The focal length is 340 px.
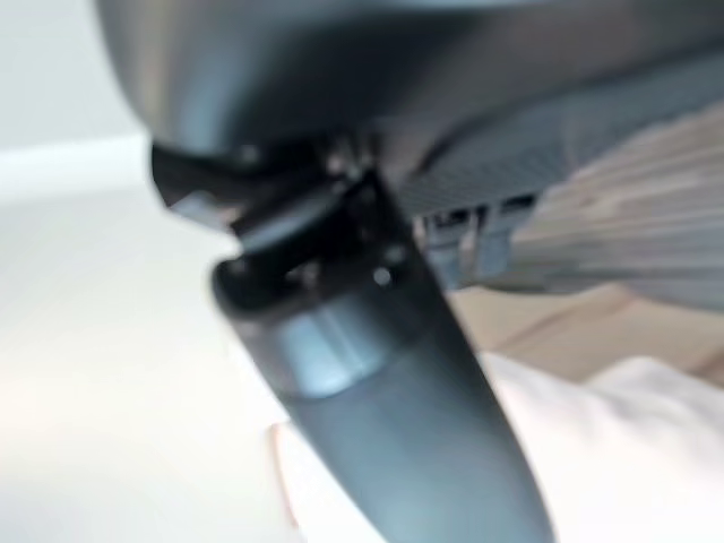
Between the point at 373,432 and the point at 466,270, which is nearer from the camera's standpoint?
the point at 373,432

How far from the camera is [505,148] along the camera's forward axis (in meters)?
0.066

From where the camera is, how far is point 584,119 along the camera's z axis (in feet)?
0.199

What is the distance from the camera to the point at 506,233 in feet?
0.497

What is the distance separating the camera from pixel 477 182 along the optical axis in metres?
0.078

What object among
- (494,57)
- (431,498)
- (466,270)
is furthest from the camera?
(466,270)

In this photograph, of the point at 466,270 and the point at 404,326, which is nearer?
the point at 404,326

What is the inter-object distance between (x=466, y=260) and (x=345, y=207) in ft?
0.413

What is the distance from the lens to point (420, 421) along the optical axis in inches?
2.42

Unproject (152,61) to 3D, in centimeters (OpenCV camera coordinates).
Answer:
(-2.2, -2.4, 3.6)

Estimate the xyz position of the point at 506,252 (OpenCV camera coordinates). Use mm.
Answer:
(75, -16, 177)

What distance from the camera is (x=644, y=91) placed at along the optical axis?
0.055 m

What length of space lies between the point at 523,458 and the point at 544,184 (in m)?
0.064

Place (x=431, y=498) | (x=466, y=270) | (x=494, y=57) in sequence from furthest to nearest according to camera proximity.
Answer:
(x=466, y=270)
(x=431, y=498)
(x=494, y=57)

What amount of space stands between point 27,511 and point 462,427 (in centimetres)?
147.2

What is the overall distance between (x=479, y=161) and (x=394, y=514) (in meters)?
0.072

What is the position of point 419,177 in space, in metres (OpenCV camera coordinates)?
(0.012, -0.023, 0.073)

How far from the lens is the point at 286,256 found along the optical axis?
0.199 feet

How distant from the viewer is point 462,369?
0.063 metres

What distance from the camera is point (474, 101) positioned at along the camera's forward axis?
5.2 cm

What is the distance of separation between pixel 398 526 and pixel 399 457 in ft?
0.055

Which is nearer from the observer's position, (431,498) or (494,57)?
(494,57)

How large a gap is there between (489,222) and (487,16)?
10.0 cm
